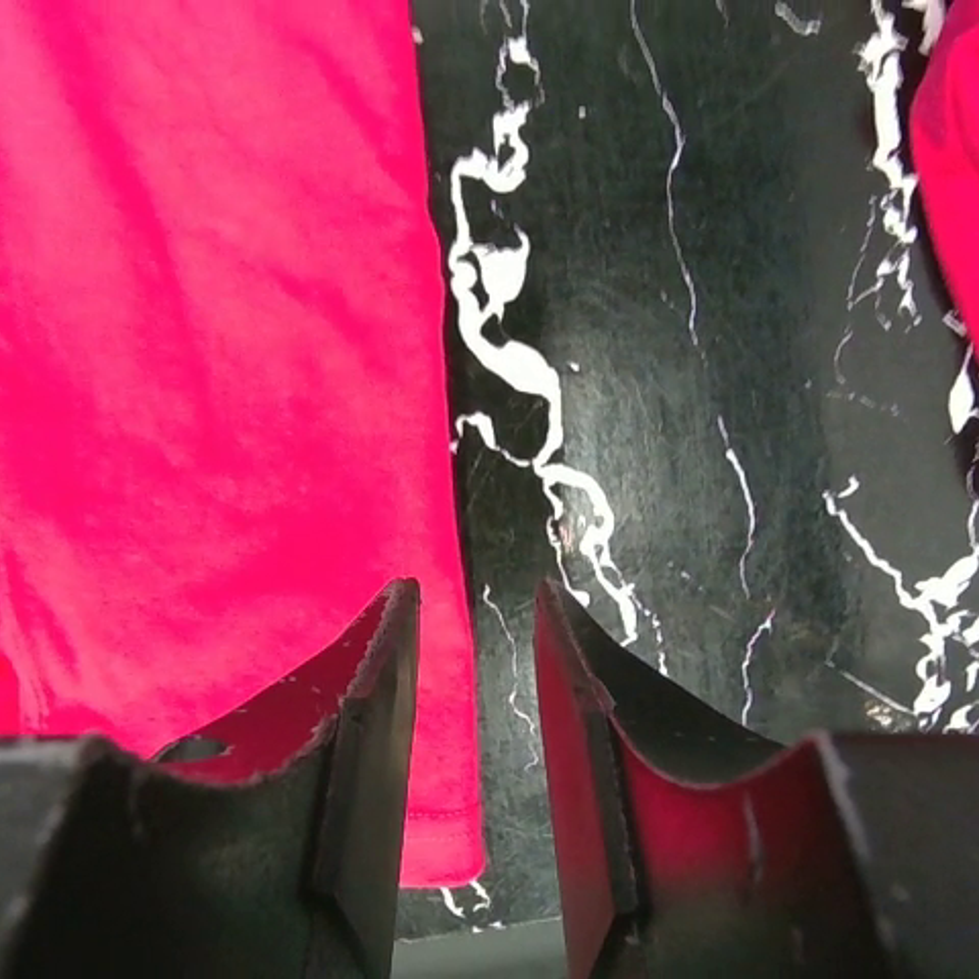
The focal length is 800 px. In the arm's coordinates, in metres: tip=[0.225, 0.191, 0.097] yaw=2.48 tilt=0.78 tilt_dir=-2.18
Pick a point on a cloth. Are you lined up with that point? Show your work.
Cloth: pixel (135, 443)
Going straight down, the gripper lands at: (490, 535)
Offset right in the picture ≈ -0.097 m
Offset up in the picture ≈ 0.028 m
Picture right, in the arm's axes = (cos(yaw), sin(yaw)) = (cos(2.48), sin(2.48)) = (-0.789, 0.614)
Picture up, in the arm's axes = (-sin(yaw), cos(yaw)) = (-0.614, -0.789)
Move = offset right × picture right + offset up × picture up = -0.097 × (-0.789, 0.614) + 0.028 × (-0.614, -0.789) = (0.059, -0.082) m
New position = tip + move = (0.225, 0.191) + (0.059, -0.082) = (0.284, 0.109) m
Length of the move = √(0.059² + (-0.082)²) = 0.101 m
Lined up (within 0.02 m)? 0.101 ≥ 0.02, so no
